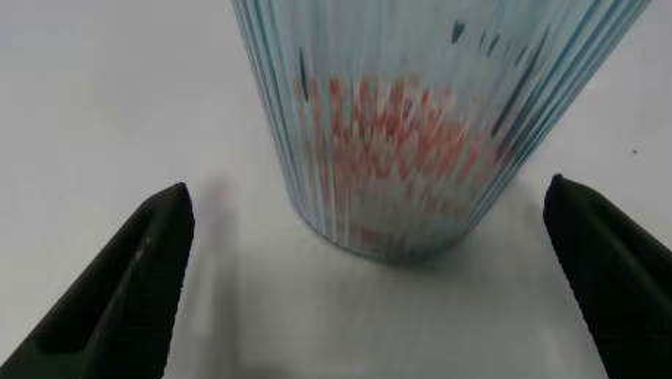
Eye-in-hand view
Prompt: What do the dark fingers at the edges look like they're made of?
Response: Black plastic or rubber

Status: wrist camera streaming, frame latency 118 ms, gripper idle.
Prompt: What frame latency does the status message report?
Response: 118 ms

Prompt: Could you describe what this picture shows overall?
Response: A translucent, pale-blue ribbed container that narrows toward its base stands on a plain whitish surface, with blurry reddish patches and a few dark streaks visible on or through its side. Two dark gripper fingers reach in from the left and right edges, one on each side of it.

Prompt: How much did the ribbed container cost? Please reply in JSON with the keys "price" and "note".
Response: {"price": null, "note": "The photo can't show what it cost."}

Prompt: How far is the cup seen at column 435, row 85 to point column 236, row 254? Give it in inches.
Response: 3.7 inches.

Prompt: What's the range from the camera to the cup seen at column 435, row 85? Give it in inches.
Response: 3.0 inches.

